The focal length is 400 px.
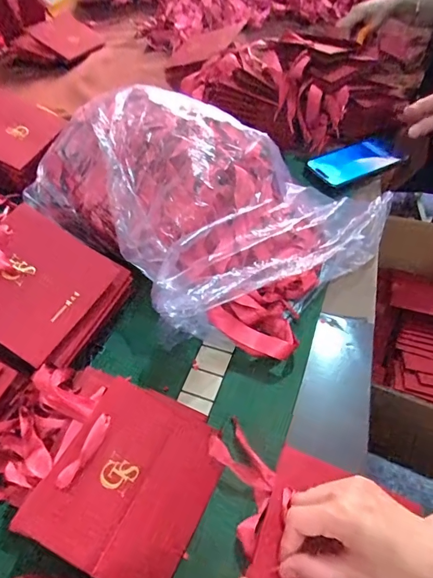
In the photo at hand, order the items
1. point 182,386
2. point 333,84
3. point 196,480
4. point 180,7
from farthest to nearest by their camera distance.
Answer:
1. point 180,7
2. point 333,84
3. point 182,386
4. point 196,480

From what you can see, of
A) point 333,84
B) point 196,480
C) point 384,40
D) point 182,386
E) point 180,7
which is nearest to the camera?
point 196,480

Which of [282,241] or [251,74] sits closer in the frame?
[282,241]

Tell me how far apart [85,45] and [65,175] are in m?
0.688

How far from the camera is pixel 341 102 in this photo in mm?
633

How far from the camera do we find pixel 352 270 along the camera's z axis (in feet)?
1.717

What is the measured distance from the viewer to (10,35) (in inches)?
40.41

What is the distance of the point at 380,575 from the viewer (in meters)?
0.292

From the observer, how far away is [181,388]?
460 millimetres

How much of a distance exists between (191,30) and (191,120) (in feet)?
2.165

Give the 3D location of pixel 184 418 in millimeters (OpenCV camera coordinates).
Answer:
(-32, 128, 397)

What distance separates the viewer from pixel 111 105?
539 mm

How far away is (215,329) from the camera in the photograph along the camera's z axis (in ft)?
1.478

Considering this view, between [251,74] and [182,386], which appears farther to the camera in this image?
[251,74]

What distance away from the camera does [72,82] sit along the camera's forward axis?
0.878 metres

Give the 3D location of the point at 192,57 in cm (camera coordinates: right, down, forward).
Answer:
(-5.1, -48.7, 84.4)

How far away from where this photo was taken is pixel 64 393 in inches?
14.99

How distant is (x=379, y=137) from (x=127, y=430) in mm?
627

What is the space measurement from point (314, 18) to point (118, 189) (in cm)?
83.0

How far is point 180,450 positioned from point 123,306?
21.1 centimetres

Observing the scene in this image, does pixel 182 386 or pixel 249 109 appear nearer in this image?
pixel 182 386

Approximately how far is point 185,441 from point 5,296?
0.798 ft

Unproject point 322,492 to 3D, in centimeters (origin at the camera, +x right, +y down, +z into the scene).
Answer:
(8.7, 16.7, 33.0)
